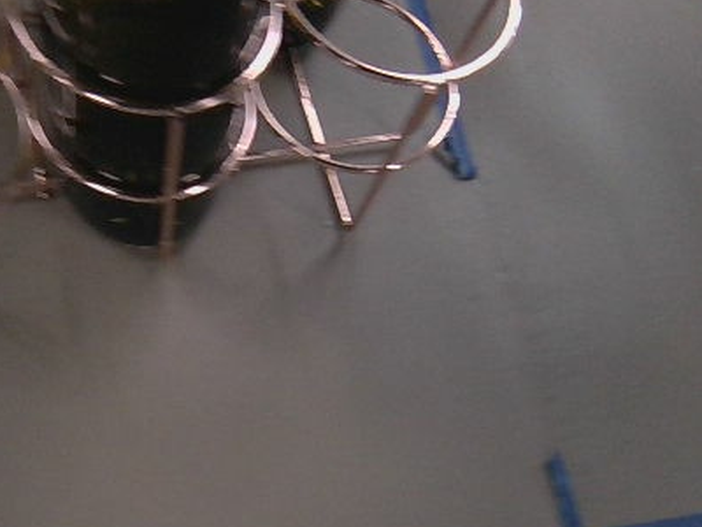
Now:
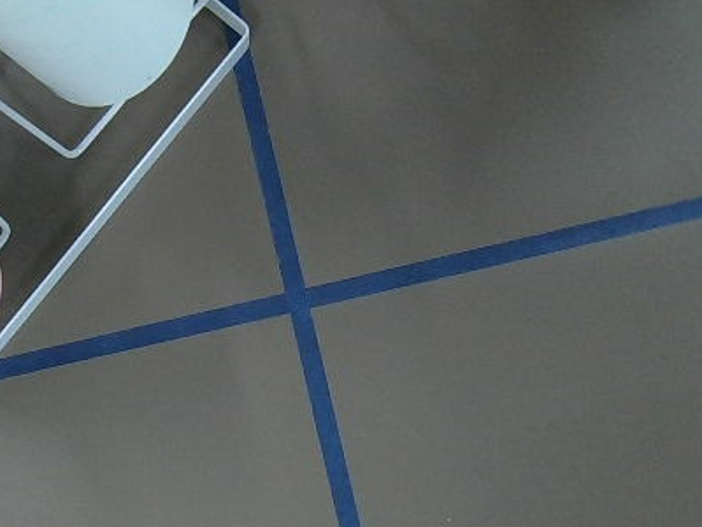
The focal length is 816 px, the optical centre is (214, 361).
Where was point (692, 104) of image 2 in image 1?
[341, 466]
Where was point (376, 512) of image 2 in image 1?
out of view
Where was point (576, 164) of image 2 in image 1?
out of view
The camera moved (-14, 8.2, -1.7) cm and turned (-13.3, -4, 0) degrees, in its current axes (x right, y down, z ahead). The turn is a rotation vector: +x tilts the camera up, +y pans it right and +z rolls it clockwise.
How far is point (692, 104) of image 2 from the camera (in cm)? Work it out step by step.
In image 1: (341, 466)
Lens distortion: small
Corrected for the turn = (341, 466) rotated by (13.3, 4, 0) degrees = (400, 276)
Parallax in x = 400 - 692 = -292 px
Pixels from centre = 400 - 214 = 186 px
Depth = (focal length · move right - pixels from centre · move ahead) / parallax = (816 · (-14) - 186 · (-1.7)) / (-292) = (-11424 - (-316.2)) / (-292) = -11107.8 / (-292) = 38.0 cm
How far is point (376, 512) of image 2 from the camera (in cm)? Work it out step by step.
In image 1: out of view, so can't triangulate
Depth by eye ≈ 38.0 cm
